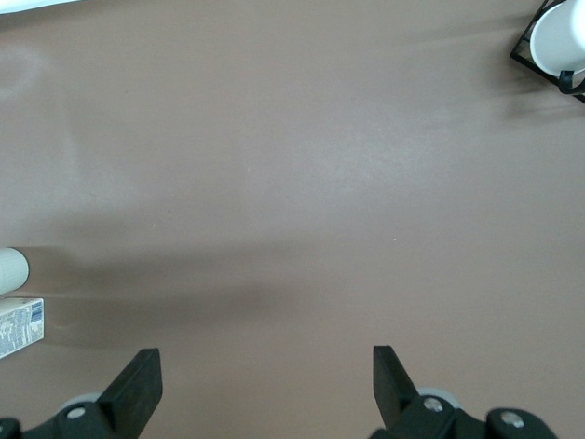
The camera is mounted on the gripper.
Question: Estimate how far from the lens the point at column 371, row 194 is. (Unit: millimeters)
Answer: 590

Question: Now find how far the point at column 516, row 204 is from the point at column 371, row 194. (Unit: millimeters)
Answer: 234

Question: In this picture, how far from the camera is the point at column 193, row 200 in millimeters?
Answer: 607

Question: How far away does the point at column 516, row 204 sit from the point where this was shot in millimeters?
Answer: 578

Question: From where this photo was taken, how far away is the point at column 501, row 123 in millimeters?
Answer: 572

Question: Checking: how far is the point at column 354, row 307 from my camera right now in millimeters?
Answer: 601

